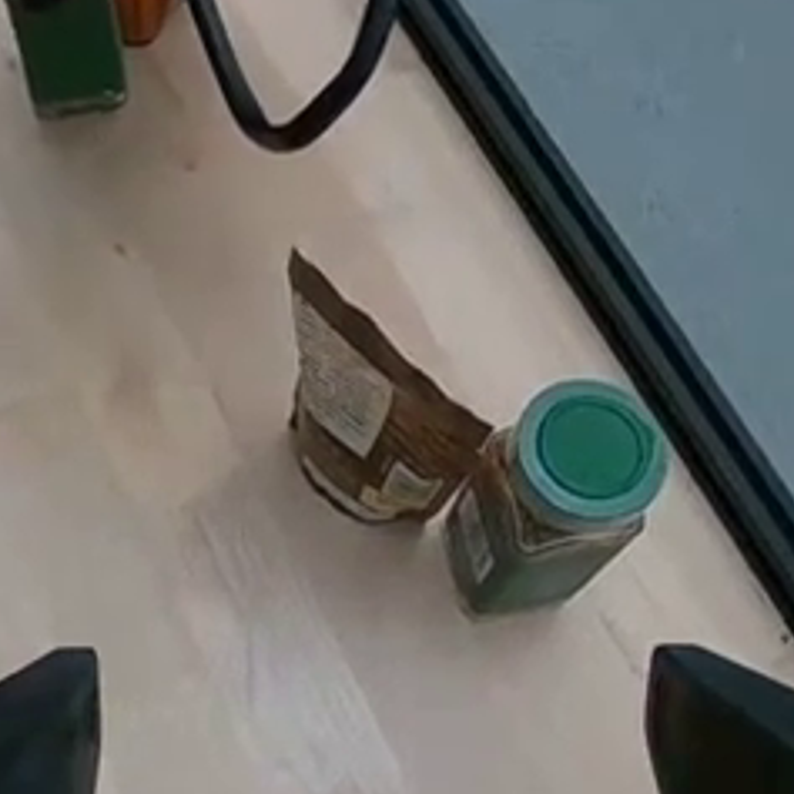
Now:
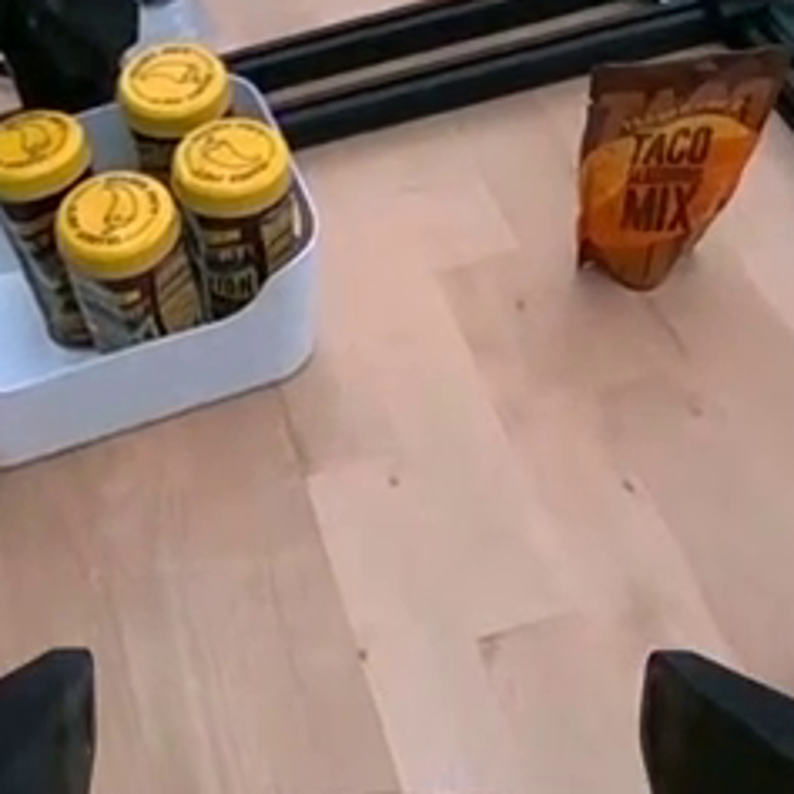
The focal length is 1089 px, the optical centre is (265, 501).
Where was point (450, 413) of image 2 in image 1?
out of view
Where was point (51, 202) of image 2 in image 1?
out of view
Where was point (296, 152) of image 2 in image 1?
out of view
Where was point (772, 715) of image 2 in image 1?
on the gripper
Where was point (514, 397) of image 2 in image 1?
[5, 164]
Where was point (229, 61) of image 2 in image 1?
out of view
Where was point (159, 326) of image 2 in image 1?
out of view
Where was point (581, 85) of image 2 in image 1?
out of view
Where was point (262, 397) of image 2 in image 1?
out of view
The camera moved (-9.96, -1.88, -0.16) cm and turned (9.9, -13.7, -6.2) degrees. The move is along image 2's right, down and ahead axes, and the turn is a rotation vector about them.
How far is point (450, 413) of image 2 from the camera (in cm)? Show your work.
Same point in image 1: out of view, so can't triangulate
Estimated depth ≈ 50.3 cm
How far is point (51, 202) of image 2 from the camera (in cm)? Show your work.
Same point in image 1: out of view, so can't triangulate
Estimated depth ≈ 46.2 cm
